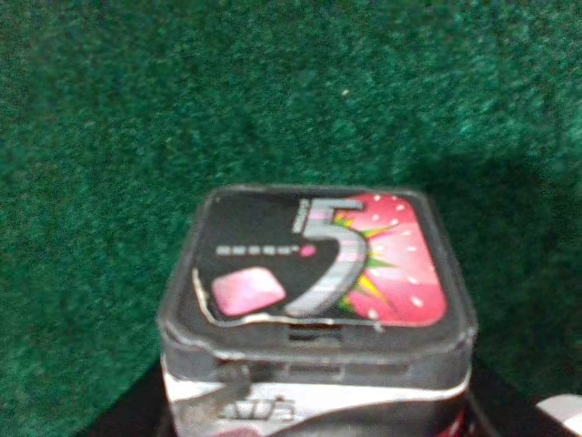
Prompt: Point column 134, row 162 is how far from the camera? (in centimeters)
Response: 17.8 centimetres

Prompt: Q: distance between point column 332, row 234 and point column 495, row 208? (in centimeters)
Response: 10.4 centimetres

Prompt: Depth difference? point column 342, row 32 vs. point column 403, row 279. (in centimeters)
Response: 8.9 centimetres

